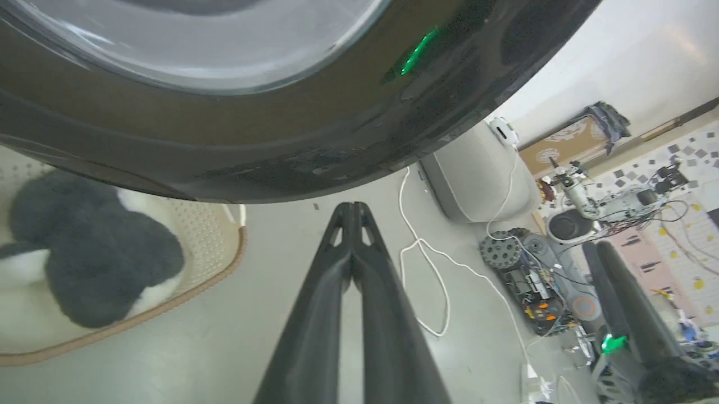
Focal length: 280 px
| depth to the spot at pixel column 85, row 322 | 0.289 metres. |
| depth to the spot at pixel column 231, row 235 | 0.425 metres. |
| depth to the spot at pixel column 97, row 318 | 0.288 metres. |
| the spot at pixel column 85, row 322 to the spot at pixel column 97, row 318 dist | 0.018 metres. |
